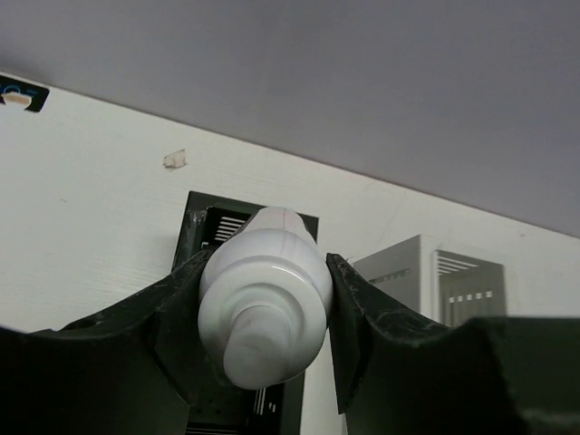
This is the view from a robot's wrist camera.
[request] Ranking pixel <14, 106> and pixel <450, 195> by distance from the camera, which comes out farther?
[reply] In terms of distance to the camera, between pixel <14, 106> and pixel <450, 195> the larger belongs to pixel <450, 195>.
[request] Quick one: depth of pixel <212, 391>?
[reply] Pixel <212, 391> has a depth from the camera of 32.8 centimeters.
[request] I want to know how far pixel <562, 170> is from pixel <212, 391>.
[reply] The distance of pixel <562, 170> from pixel <212, 391> is about 45.5 centimeters.
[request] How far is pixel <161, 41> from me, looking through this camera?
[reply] The depth of pixel <161, 41> is 32.5 centimeters.
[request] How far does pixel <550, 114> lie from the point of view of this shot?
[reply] Measured from the camera, pixel <550, 114> is 33.5 centimeters away.
